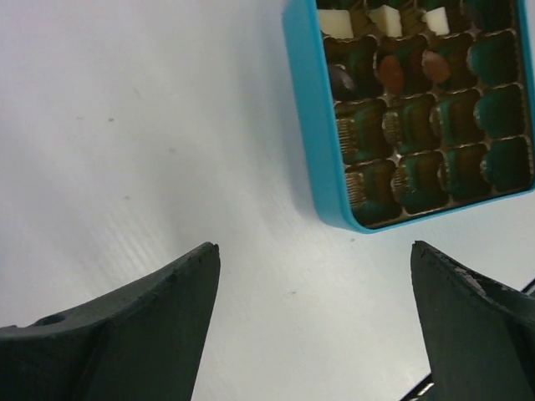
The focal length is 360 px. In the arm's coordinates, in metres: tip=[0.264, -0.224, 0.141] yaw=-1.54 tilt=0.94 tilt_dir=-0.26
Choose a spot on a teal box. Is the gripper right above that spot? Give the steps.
Teal box: pixel (424, 152)
Where the gripper would land: (253, 227)
Offset right in the picture ≈ 0.129 m
Offset up in the picture ≈ 0.056 m
Picture right, in the arm's axes = (cos(yaw), sin(yaw)) = (cos(-1.54), sin(-1.54)) = (0.031, -1.000)
Picture up, in the arm's axes = (-sin(yaw), cos(yaw)) = (1.000, 0.031)
Move = offset right · picture right + offset up · picture up = 0.129 · (0.031, -1.000) + 0.056 · (1.000, 0.031) = (0.060, -0.127) m
Target = tip + move = (0.264, -0.224) + (0.060, -0.127) = (0.324, -0.351) m
Distance to move = √(0.060² + (-0.127)²) = 0.140 m
Lined up (within 0.02 m)? 0.140 ≥ 0.02, so no
